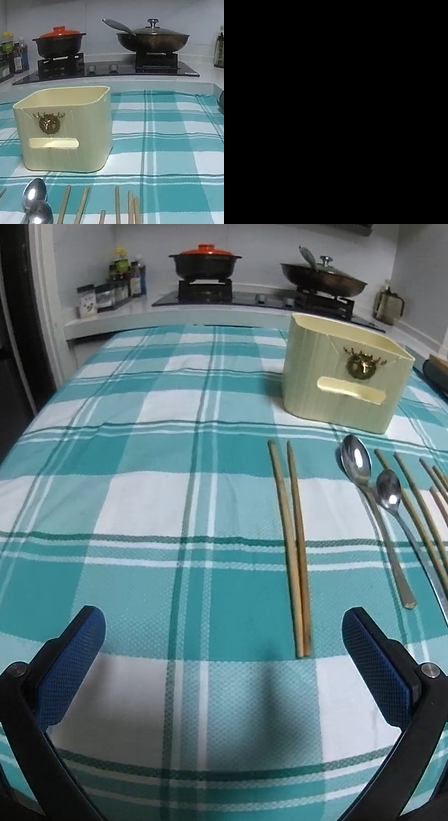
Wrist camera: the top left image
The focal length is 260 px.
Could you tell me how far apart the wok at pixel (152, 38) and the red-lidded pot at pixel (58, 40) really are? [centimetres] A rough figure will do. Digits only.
40
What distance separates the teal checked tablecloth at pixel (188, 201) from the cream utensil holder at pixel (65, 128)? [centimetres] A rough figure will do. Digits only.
22
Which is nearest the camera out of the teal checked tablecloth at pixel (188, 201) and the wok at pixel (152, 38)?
teal checked tablecloth
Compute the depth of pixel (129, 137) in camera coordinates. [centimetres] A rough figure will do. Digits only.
56
